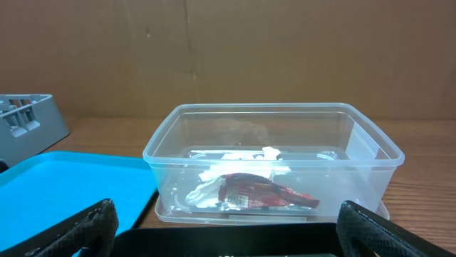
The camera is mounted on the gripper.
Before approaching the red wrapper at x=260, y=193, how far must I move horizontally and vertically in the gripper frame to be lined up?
Right 4.4 cm; down 13.4 cm.

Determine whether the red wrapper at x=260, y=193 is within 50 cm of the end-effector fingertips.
Yes.

